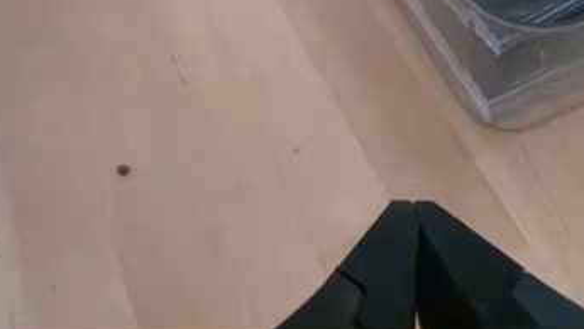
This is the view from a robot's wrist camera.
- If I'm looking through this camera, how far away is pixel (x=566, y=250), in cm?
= 25.2
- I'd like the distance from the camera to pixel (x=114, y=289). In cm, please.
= 29.4
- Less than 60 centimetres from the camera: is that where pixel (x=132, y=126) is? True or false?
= True.
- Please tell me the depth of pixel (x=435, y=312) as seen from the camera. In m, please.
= 0.085
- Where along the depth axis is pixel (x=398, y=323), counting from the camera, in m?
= 0.062
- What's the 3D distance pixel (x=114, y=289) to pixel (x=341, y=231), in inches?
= 4.7
